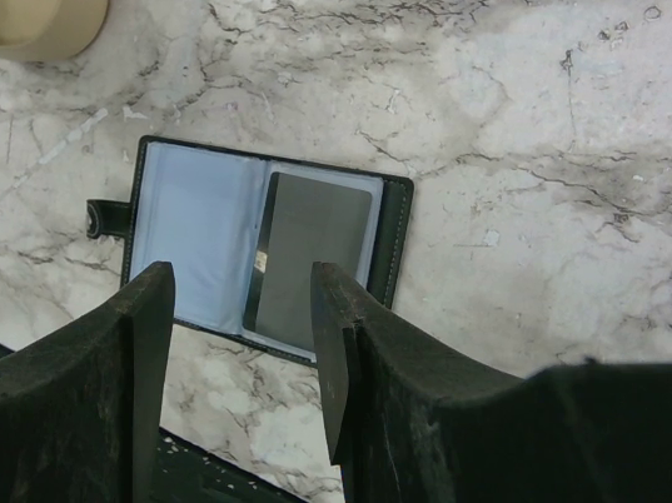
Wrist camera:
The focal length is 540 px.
Input: How far left or right of the fingertips is the black card holder at [114, 220] in millimetres? No need to be exact. Answer in JSON. Count right as positive.
Output: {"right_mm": -81}
Input: Forward gap along the approach axis between gripper tips and the black card holder at [114, 220] in millimetres? No need to be exact. Answer in JSON.
Output: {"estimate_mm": 115}
